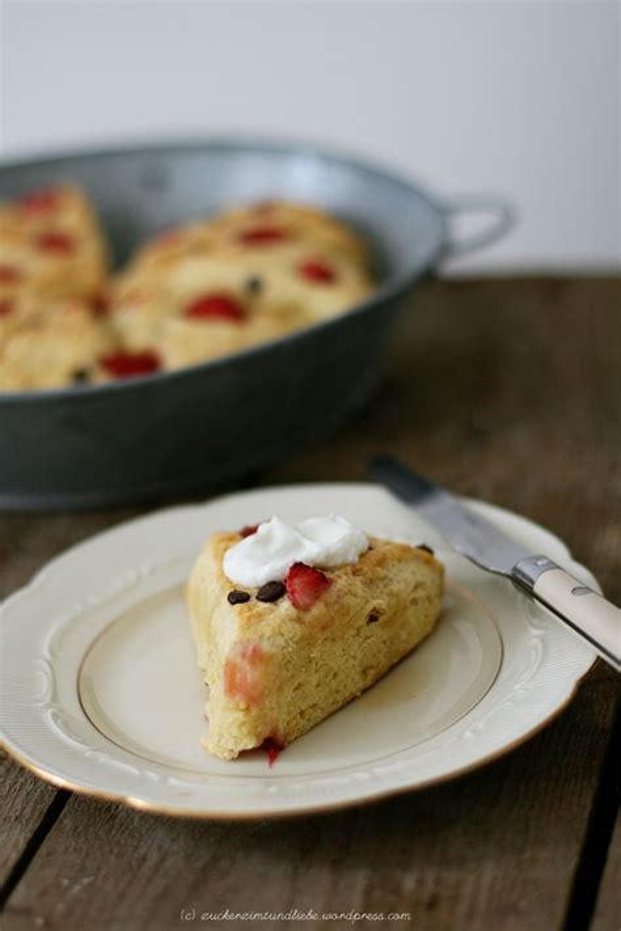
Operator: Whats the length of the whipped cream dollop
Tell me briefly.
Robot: 4.5 cm, roughly.
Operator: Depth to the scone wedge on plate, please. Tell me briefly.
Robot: 53.5 cm from the camera.
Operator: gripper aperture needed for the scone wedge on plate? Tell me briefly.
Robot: roughly 7.9 cm
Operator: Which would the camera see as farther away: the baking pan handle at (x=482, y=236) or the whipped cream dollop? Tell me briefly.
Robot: My answer is the baking pan handle.
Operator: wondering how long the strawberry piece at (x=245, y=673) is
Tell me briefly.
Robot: around 1.9 cm
